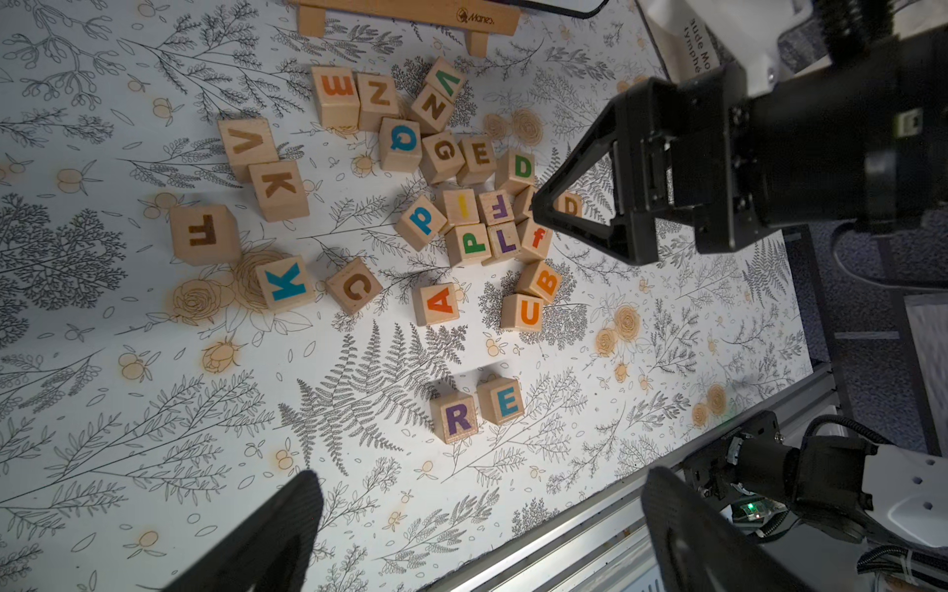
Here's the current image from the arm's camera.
Question: What lateral offset separates the plain-wood letter block located at x=205, y=237 from the gripper's fingertips?
Answer: left: 17.3 cm

Question: Is the cube located at x=353, y=286 to the gripper's left or to its right?
Answer: left

Question: how far is the cube located at x=353, y=286 in front of gripper along the direction its pointing
Answer: 15.8 cm

Question: How far ahead of the fingertips, in the direction they point, is the plain-wood letter block located at x=205, y=237?
Answer: 14.1 cm

